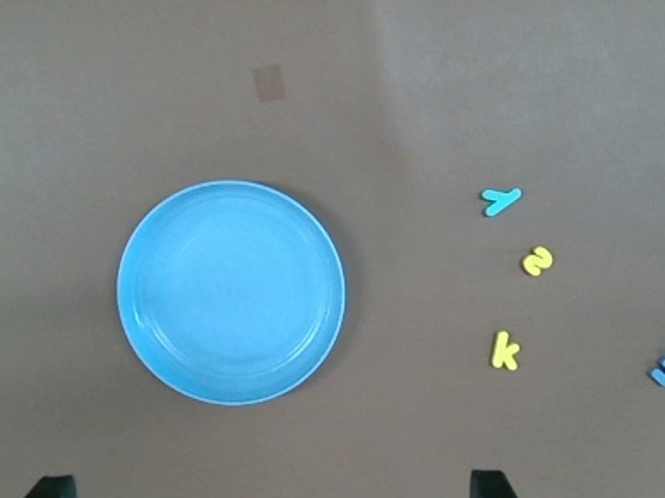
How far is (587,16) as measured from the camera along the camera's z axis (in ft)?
1.861

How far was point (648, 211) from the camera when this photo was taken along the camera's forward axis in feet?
1.935

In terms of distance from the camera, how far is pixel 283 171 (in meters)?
0.584

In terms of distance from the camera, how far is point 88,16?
0.565 meters

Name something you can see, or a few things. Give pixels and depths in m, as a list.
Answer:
- blue plate (230, 293): 0.594 m

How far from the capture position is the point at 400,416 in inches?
24.16

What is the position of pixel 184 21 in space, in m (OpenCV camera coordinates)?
(-0.128, -0.197, 0.566)

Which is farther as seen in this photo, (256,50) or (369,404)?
(369,404)

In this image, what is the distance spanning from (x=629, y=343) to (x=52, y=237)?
20.85 inches

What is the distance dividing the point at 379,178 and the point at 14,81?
33.2cm

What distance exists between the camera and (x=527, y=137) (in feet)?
1.905

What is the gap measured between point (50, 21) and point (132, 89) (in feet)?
0.302

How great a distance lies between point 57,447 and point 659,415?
21.94 inches

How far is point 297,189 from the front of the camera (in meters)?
0.586

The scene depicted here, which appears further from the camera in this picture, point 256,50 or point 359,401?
point 359,401

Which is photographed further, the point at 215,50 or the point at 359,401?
the point at 359,401

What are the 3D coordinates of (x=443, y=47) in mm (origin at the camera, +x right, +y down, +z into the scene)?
(95, -174, 570)

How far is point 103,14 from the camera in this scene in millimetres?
565
